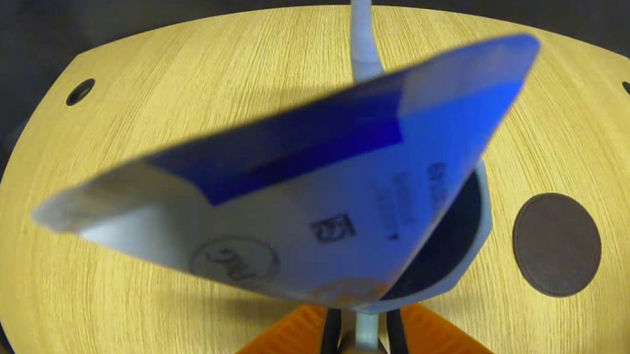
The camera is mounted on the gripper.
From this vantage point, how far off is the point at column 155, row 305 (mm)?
229 millimetres, roughly.

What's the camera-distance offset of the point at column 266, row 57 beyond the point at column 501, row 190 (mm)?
It's 107 millimetres deeper.

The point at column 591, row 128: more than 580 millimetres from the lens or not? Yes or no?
no

